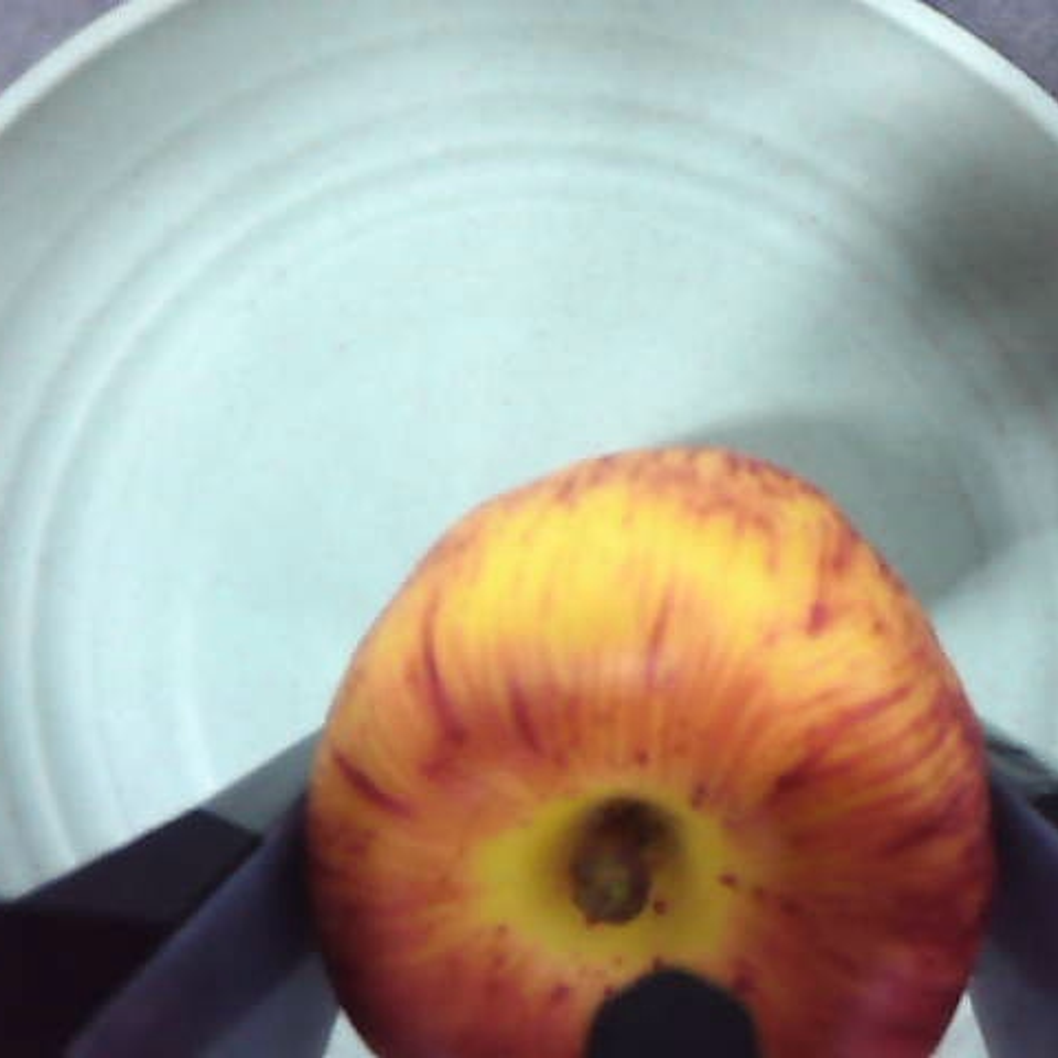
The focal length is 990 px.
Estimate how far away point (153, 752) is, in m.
0.155
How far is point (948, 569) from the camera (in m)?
0.148
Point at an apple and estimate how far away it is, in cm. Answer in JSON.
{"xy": [653, 750], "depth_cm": 8.2}
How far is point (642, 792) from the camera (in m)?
0.083
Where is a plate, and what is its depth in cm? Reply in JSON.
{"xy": [483, 287], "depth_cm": 14.9}
